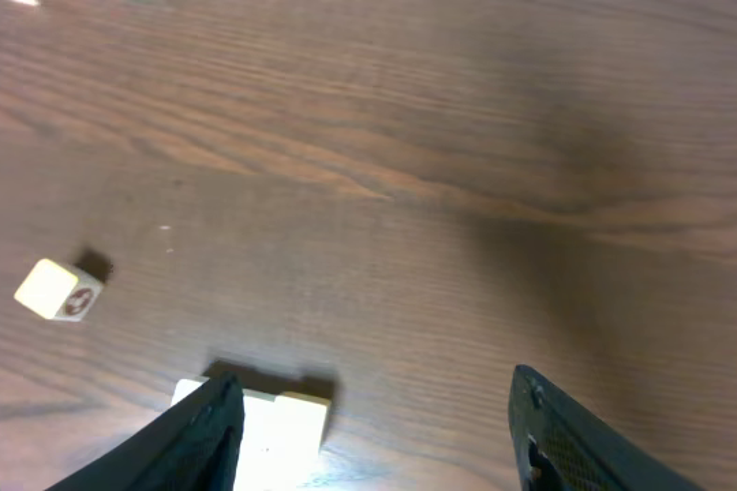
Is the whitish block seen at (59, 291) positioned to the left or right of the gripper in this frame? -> left
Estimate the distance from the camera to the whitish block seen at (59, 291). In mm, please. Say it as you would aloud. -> two hundred eighty-four millimetres
